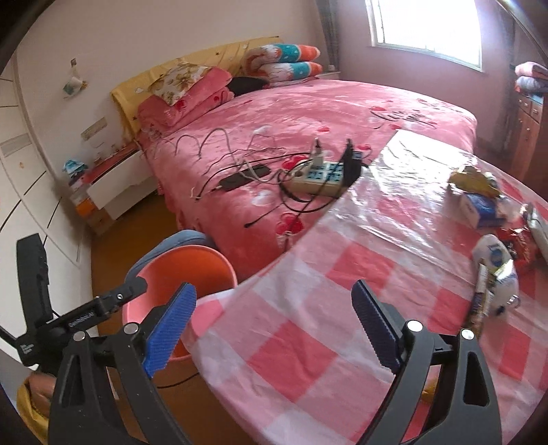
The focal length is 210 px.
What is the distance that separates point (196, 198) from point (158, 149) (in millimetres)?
716

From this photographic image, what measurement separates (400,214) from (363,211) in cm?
5.1

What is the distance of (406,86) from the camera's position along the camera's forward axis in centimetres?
173.4

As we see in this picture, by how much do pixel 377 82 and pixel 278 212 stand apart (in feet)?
8.875

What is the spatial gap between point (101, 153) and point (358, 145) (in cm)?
195.4

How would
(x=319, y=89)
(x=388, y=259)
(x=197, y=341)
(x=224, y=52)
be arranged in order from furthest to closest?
(x=224, y=52), (x=319, y=89), (x=388, y=259), (x=197, y=341)

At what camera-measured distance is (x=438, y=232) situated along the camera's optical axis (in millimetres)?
204

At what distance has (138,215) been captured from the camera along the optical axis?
142.0 cm

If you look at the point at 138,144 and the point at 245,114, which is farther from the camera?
the point at 138,144

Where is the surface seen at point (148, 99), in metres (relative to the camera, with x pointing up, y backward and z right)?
(0.946, -1.142, -0.947)

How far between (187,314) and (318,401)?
0.122 meters

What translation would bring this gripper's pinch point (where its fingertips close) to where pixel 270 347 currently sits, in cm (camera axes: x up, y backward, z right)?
(-6.8, -3.2, -0.6)

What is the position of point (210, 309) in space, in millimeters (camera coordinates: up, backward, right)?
(-90, -211, -72)

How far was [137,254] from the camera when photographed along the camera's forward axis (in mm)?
1127

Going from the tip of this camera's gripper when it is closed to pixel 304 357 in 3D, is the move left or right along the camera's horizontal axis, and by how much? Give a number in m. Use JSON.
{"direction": "right", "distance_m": 0.022}

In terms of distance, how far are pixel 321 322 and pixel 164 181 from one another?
3.067 feet

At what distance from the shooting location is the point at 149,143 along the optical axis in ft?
3.935

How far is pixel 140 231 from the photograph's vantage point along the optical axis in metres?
1.278

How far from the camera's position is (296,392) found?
5.07 inches

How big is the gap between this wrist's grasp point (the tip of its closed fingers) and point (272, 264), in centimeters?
10.3

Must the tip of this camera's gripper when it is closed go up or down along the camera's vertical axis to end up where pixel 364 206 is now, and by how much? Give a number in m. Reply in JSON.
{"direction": "up", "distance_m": 0.062}

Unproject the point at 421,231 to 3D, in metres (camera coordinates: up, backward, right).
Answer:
(-0.006, -0.211, 0.174)

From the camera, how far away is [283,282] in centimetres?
20.4

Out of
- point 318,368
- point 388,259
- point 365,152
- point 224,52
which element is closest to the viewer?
point 318,368

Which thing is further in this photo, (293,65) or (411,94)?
(293,65)

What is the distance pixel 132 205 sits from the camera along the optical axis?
1.419m
